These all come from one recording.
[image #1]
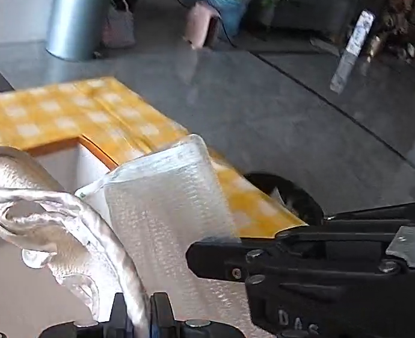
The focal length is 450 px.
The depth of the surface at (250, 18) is ten feet.
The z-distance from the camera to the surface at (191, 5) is nine feet.
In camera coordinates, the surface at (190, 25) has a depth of eight feet.
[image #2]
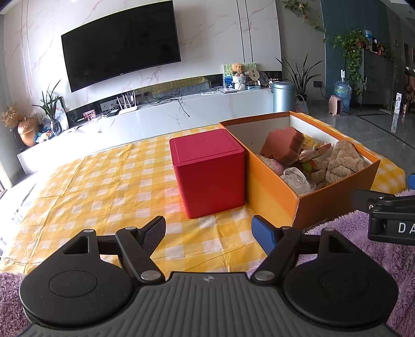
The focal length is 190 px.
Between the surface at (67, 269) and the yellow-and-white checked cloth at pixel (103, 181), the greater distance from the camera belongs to the yellow-and-white checked cloth at pixel (103, 181).
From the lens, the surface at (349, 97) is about seven feet away.
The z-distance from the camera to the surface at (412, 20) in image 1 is fifteen feet.
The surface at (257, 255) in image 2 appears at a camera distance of one foot.
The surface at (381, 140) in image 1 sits eight feet from the camera.
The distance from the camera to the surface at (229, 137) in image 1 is six feet.
